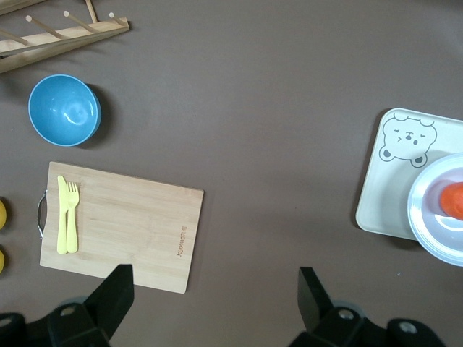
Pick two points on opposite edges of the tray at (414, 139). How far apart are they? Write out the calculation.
Physical span ≈ 26.6 cm
Edge pixels: (395, 236), (427, 113)
Span in pixels = √((427 - 395)² + (236 - 113)²) = 127 px
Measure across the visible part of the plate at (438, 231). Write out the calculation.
Physical span ≈ 19.5 cm
Edge pixels: (435, 161), (435, 256)
Span in pixels = 256 - 161 = 95 px
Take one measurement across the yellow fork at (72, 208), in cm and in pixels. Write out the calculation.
Physical span ≈ 15.4 cm
Edge pixels: (72, 252), (73, 182)
Span in pixels = √((73 - 72)² + (252 - 182)²) = 70 px
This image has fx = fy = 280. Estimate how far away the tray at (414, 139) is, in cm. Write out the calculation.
Distance from the camera = focal length × physical span / span in pixels = 280 × 26.6 / 127 = 58.6 cm
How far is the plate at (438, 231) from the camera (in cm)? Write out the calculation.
Distance from the camera = focal length × physical span / span in pixels = 280 × 19.5 / 95 = 57.5 cm
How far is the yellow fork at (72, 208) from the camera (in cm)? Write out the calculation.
Distance from the camera = focal length × physical span / span in pixels = 280 × 15.4 / 70 = 61.6 cm
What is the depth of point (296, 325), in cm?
63.9
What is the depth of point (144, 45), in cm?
56.2
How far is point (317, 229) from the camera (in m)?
0.610
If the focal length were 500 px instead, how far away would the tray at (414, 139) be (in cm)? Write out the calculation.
Distance from the camera = focal length × physical span / span in pixels = 500 × 26.6 / 127 = 104.7 cm
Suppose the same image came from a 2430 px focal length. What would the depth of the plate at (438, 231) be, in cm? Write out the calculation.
Distance from the camera = focal length × physical span / span in pixels = 2430 × 19.5 / 95 = 498.8 cm
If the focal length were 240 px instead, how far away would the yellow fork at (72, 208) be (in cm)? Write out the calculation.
Distance from the camera = focal length × physical span / span in pixels = 240 × 15.4 / 70 = 52.8 cm
